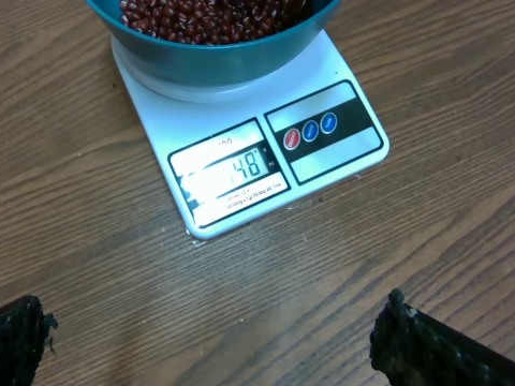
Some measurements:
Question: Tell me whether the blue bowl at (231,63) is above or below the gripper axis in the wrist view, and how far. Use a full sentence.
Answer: The gripper's vertical error to the blue bowl at (231,63), expressed in its own frame, is 5.4 cm up.

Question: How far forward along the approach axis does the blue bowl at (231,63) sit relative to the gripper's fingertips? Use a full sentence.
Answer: The forward distance from the fingertips along the approach axis to the blue bowl at (231,63) is 12.0 cm.

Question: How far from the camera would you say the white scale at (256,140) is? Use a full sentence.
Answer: Seen from the camera, the white scale at (256,140) lies at a depth of 23.9 cm.

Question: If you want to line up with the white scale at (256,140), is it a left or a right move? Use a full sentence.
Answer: Compared with the jaws, the white scale at (256,140) is off to the right.

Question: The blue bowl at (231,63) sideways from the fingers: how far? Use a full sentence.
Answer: The sideways correction needed to align the end effector with the blue bowl at (231,63) is 0.8 cm to the right.

